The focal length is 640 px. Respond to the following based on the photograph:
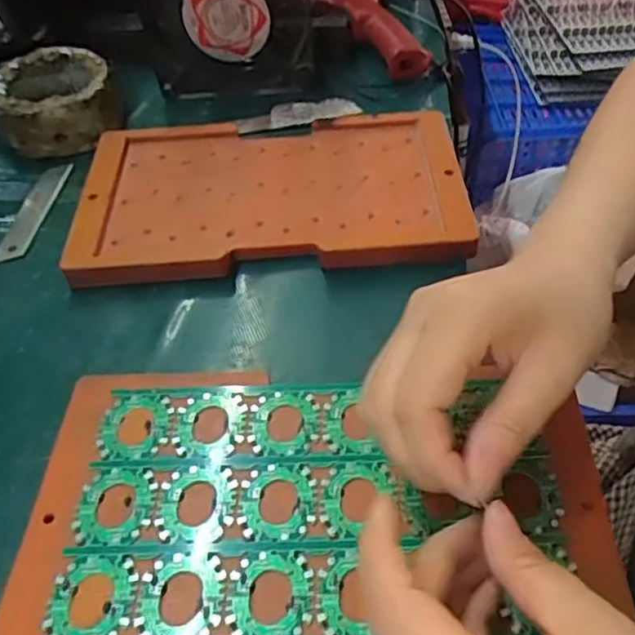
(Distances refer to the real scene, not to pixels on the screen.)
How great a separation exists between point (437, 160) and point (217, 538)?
27.7 centimetres

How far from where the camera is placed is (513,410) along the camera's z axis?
0.218 meters

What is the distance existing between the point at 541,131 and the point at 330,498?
93.5 centimetres

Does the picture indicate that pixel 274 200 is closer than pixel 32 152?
Yes

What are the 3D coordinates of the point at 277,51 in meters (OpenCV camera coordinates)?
(-0.029, -0.198, 0.493)

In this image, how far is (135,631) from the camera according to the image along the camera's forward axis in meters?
0.240

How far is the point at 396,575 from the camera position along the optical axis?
17.4cm

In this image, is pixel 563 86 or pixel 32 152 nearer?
pixel 32 152

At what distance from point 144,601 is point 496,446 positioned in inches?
5.74

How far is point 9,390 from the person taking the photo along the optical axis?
340 millimetres

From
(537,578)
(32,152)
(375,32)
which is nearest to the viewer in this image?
(537,578)

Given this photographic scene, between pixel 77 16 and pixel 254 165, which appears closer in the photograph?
pixel 254 165

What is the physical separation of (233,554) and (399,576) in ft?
0.333

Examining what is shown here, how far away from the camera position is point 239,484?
0.276 meters

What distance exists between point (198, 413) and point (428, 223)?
17.7 centimetres

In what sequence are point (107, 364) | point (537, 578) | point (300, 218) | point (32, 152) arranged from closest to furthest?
point (537, 578), point (107, 364), point (300, 218), point (32, 152)

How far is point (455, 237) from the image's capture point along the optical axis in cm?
36.8

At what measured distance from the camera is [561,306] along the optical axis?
23.0 cm

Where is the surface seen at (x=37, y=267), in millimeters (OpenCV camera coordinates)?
(-164, -29, 395)

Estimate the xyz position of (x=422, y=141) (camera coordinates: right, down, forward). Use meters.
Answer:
(0.072, -0.120, 0.439)

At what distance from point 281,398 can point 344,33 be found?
353 millimetres

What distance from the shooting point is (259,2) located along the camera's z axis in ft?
1.513

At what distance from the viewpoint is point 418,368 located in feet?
0.715
